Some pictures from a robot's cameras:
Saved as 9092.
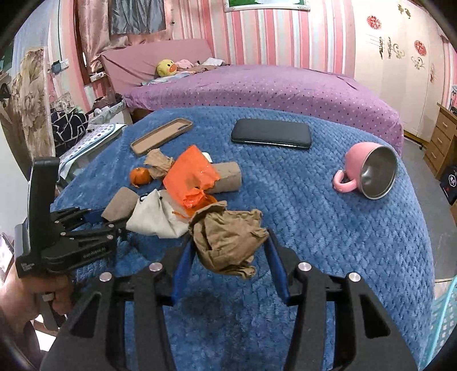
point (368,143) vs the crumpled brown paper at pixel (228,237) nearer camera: The crumpled brown paper at pixel (228,237)
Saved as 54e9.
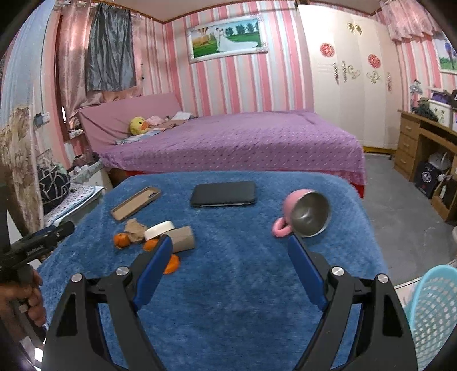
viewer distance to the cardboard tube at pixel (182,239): 0.274 m
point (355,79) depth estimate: 1.526 m
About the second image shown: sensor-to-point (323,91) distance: 1.769 m
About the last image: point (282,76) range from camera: 2.290 m
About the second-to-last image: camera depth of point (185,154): 0.236 m
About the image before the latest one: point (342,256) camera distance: 0.153 m
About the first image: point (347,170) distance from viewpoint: 0.223 m
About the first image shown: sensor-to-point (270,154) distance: 0.291 m
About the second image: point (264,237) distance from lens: 0.296 m
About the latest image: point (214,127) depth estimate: 1.489 m
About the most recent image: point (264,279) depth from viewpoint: 0.222 m
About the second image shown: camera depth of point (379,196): 1.071 m
